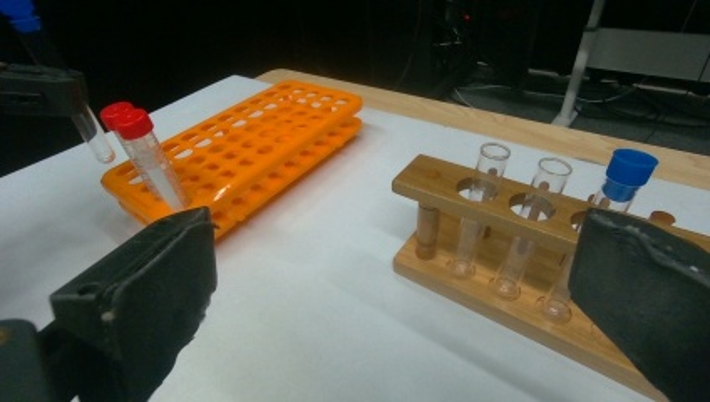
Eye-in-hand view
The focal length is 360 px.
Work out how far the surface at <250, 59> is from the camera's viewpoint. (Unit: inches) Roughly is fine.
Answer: 58 inches.
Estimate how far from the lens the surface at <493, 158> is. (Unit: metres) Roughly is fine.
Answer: 0.18 metres.
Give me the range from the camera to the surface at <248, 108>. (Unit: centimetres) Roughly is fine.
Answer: 40 centimetres.
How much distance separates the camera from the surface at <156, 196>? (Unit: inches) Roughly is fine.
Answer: 11 inches.
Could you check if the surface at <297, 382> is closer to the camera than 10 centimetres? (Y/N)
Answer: N.
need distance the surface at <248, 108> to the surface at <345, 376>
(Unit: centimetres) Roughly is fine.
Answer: 30 centimetres.
